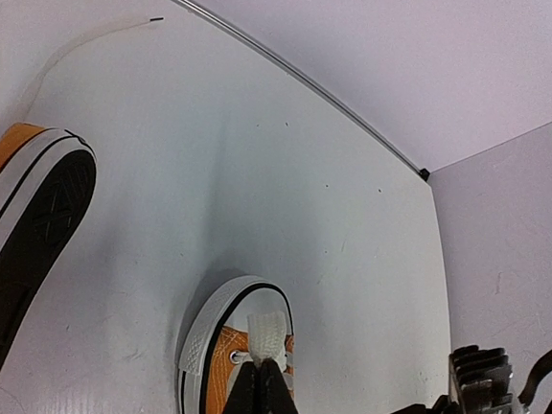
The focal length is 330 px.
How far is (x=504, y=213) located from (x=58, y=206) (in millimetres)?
748

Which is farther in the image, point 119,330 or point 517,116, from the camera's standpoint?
point 517,116

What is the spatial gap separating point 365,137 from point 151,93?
1.247 feet

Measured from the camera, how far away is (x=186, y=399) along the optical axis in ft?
0.633

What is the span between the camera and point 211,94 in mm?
326

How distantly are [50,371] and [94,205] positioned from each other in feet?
0.393

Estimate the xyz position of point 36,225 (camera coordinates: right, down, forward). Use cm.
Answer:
(-12.4, 1.0, 13.8)

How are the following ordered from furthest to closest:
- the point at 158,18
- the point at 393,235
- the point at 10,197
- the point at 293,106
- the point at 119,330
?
the point at 393,235
the point at 293,106
the point at 158,18
the point at 119,330
the point at 10,197

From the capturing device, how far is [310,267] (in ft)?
1.124

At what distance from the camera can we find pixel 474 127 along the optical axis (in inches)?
23.38

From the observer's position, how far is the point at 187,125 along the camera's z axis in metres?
0.292

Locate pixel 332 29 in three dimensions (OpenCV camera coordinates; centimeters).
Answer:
(8.4, -26.0, 42.6)

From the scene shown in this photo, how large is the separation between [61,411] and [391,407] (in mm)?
393

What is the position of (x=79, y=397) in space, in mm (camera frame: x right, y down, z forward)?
(-125, 123, 158)

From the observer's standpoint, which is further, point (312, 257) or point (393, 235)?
point (393, 235)

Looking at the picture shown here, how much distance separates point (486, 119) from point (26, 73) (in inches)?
29.07

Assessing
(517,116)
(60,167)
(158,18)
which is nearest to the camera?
(60,167)

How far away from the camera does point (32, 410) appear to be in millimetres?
134

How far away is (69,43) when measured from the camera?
0.738 ft

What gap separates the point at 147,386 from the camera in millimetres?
192

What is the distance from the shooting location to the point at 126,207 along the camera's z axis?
22.8 cm

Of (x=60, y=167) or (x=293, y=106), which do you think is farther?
(x=293, y=106)

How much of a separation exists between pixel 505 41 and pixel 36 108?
623mm
